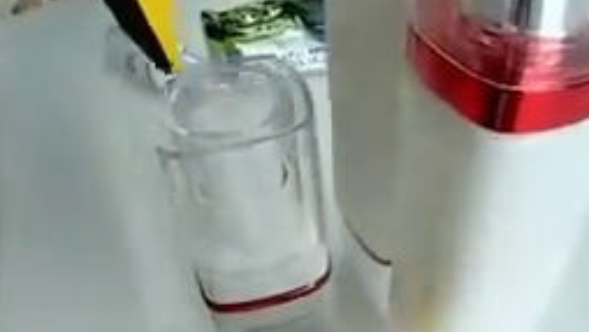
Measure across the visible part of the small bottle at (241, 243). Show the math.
Physical size ≈ 2.6 cm
Edge pixels: (188, 249), (324, 234)
Size in the image = √((324 − 188)² + (249 − 234)²) = 137 px
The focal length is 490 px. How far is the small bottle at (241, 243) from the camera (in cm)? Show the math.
Distance = focal length × physical size ÷ size in the image = 490 × 2.6 ÷ 137 = 9.3 cm
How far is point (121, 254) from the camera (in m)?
0.223
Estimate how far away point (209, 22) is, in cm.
43.0
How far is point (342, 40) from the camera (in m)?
0.137
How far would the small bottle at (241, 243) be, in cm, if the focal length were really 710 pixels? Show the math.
Distance = focal length × physical size ÷ size in the image = 710 × 2.6 ÷ 137 = 13.5 cm
